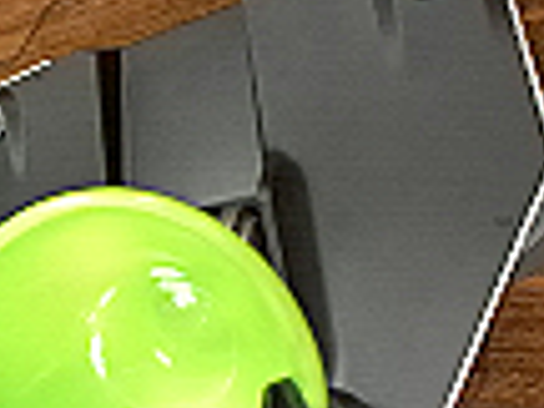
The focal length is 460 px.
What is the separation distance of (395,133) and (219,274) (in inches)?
12.07

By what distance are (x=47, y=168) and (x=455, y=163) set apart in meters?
0.45

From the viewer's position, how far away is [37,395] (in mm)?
141

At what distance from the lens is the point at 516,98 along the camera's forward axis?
0.37m

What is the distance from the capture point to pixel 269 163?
0.43 meters

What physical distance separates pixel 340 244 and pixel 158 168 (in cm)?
23.7

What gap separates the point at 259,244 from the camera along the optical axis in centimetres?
37.6

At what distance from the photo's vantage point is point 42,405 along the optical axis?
0.14 metres

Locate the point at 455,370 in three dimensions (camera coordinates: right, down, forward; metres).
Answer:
(0.138, 0.126, 0.357)

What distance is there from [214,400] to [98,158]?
415 mm

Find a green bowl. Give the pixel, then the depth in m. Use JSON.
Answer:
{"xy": [128, 324], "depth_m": 0.152}

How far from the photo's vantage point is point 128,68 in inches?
22.10

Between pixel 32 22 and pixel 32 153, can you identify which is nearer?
pixel 32 153

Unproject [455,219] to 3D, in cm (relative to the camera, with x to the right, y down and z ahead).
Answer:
(14.5, 1.2, 37.5)

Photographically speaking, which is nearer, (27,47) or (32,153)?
(32,153)

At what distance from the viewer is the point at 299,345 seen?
0.12 m

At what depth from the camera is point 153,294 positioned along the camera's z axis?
148 mm

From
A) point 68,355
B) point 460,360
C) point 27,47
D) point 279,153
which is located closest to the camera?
point 68,355
